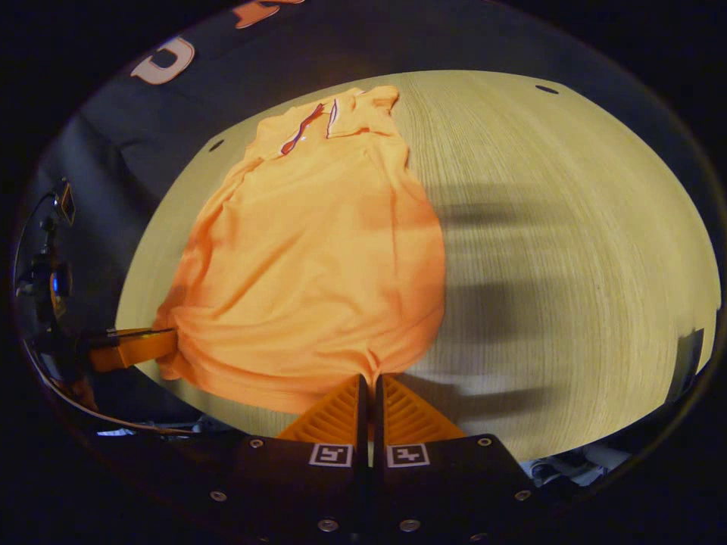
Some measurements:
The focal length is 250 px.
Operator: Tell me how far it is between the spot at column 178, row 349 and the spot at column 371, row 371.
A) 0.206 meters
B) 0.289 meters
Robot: A
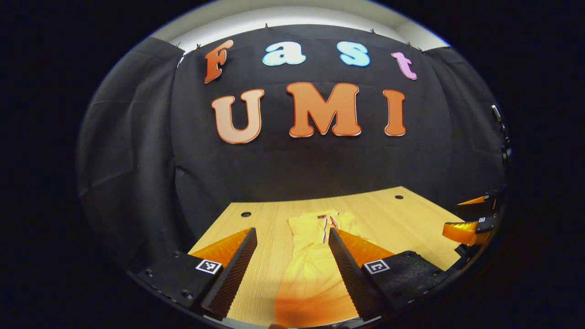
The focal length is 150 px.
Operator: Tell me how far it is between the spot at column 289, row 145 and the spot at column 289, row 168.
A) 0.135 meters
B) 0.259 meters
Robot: A
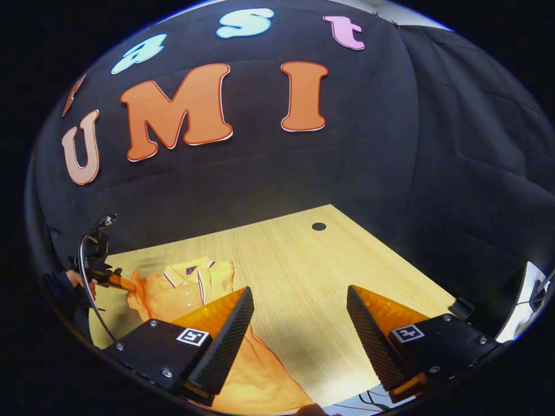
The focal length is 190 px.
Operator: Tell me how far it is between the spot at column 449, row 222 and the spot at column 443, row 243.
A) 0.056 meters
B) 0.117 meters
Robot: B
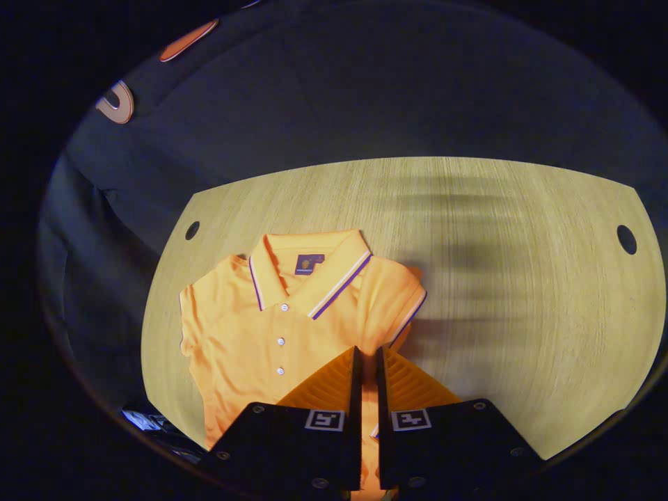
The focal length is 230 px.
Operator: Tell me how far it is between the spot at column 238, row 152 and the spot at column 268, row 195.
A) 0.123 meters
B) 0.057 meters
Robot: A
